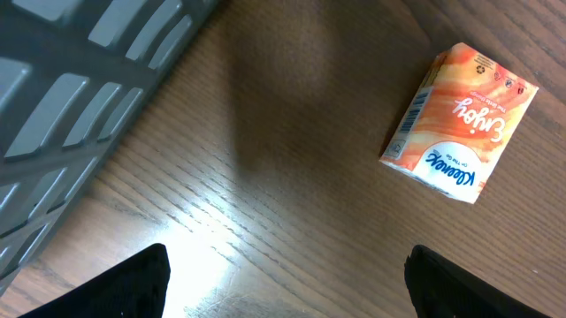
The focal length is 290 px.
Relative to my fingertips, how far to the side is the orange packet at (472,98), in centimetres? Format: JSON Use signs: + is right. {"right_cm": 10.1}
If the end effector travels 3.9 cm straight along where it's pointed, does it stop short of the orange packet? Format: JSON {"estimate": true}
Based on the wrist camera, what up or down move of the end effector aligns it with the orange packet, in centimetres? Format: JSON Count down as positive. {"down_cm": -3.4}
